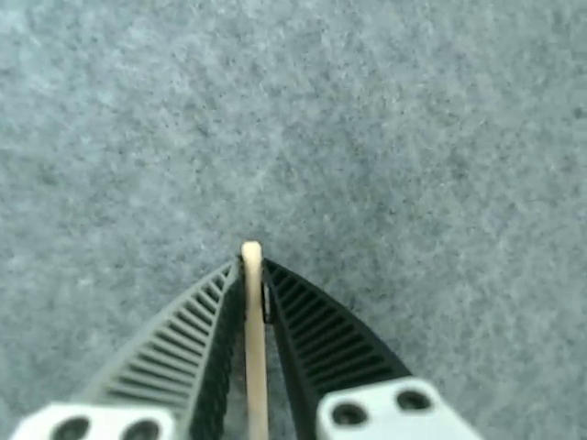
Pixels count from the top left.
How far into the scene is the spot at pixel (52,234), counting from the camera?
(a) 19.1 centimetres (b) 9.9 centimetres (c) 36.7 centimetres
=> (b)
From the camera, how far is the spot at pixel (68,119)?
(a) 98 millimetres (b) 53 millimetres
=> (a)
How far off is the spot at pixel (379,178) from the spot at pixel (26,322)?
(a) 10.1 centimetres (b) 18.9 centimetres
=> (a)
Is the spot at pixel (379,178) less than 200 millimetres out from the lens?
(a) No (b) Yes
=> (b)
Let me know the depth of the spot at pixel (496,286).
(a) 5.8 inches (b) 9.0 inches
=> (a)
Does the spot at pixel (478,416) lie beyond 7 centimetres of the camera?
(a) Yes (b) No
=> (a)
